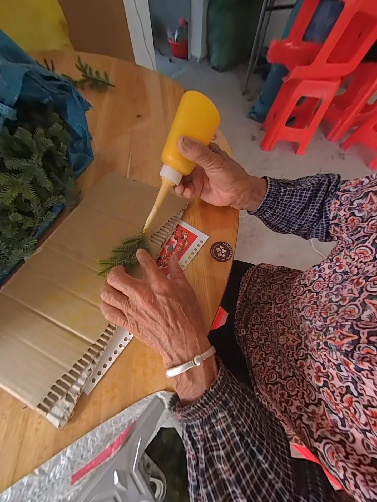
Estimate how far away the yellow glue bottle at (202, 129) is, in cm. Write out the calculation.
Opposite edges: (195, 90), (145, 233)
Actual size: about 21.1 cm
Apparent size = sqrt((195 - 145)^2 + (233 - 90)^2) = 151 px
Focal length: about 160 px
Distance = focal length * actual size / apparent size = 160 * 21.1 / 151 = 22.4 cm
